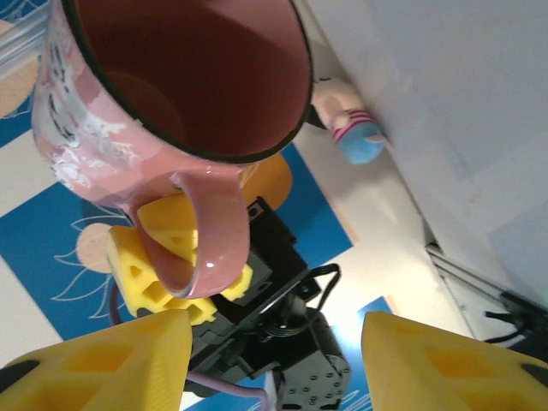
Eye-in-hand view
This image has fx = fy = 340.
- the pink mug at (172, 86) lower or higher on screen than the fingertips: higher
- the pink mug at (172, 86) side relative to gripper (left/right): left
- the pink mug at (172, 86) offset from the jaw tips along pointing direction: 0.14 m
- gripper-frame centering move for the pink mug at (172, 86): 0.06 m to the left; 0.05 m up
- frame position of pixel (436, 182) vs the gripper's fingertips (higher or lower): higher
